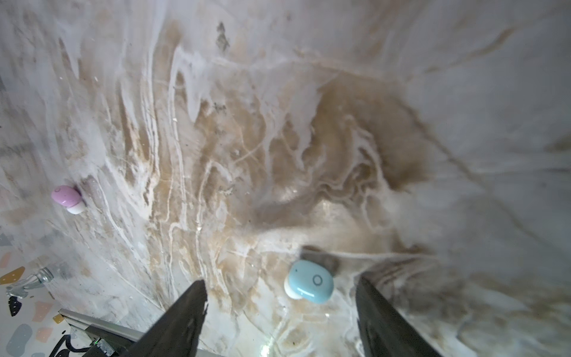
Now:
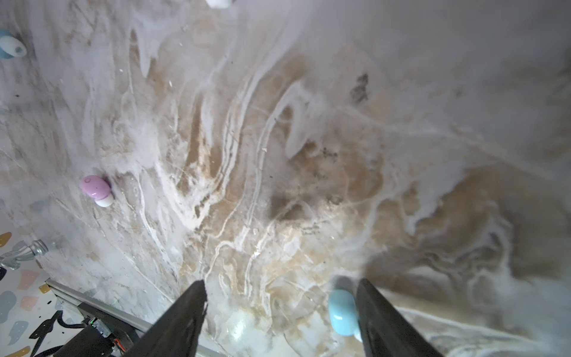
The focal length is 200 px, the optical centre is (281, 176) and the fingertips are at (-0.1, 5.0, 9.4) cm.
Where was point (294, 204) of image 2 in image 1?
[211, 167]
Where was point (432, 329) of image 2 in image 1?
[352, 268]
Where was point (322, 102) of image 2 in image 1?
[200, 59]
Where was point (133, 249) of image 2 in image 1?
[112, 255]
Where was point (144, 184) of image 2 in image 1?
[103, 183]
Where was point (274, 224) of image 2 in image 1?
[202, 193]
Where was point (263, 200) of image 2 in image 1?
[188, 171]
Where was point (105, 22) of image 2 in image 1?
[40, 38]
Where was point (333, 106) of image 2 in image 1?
[208, 61]
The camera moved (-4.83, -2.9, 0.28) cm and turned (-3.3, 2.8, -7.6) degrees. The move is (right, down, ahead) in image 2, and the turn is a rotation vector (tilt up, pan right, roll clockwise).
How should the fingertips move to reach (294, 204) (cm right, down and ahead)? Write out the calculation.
Same point in image 1: (211, 167)
Lens distortion: small
With the camera's turn undone = (211, 167) rotated by (3.3, -2.8, 7.6) degrees = (202, 145)
Shift in x = 202 - 294 = -92 px
Pixels from centre = 202 - 281 = -79 px
Depth = (focal length * move right - pixels from centre * move ahead) / shift = (200 * (-4.83) - (-79) * 0.28) / (-92) = (-966 - (-22.12)) / (-92) = -943.88 / (-92) = 10.3 cm
Right of the camera = (x - centre x) * depth / focal length = (294 - 281) * 10.3 / 200 = 0.7 cm
Down from the camera = (y - centre y) * depth / focal length = (204 - 176) * 10.3 / 200 = 1.4 cm
Offset = (right, down, depth) - fingertips = (0.7, 1.4, 10.3) - (-0.1, 5.0, 9.4) = (0.8, -3.6, 0.9) cm
Between the fingers? no
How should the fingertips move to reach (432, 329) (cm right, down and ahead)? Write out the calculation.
Same point in image 1: (352, 268)
Lens distortion: small
With the camera's turn undone = (352, 268) rotated by (3.3, -2.8, 7.6) degrees = (328, 261)
Shift in x = 328 - 432 = -104 px
Pixels from centre = 328 - 281 = 47 px
Depth = (focal length * move right - pixels from centre * move ahead) / shift = (200 * (-4.83) - 47 * 0.28) / (-104) = (-966 - 13.16) / (-104) = -979.16 / (-104) = 9.4 cm
Right of the camera ≈ 7.2 cm
Down from the camera ≈ 6.8 cm
Offset = (right, down, depth) - fingertips = (7.2, 6.8, 9.4) - (-0.1, 5.0, 9.4) = (7.3, 1.8, 0.0) cm
Between the fingers? no
